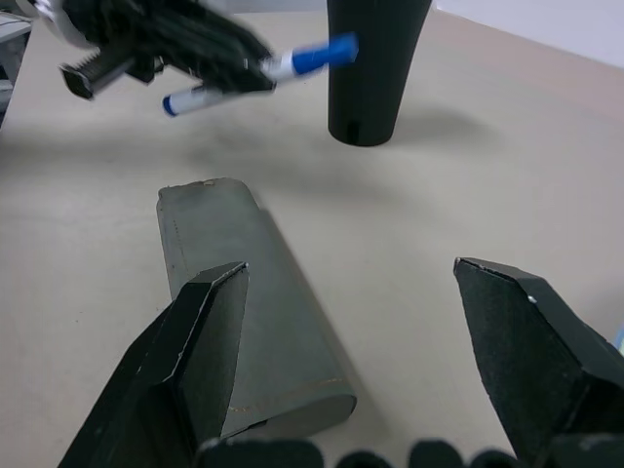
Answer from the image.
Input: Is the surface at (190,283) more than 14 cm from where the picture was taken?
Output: No.
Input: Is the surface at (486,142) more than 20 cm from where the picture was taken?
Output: Yes.
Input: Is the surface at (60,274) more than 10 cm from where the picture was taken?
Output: Yes.
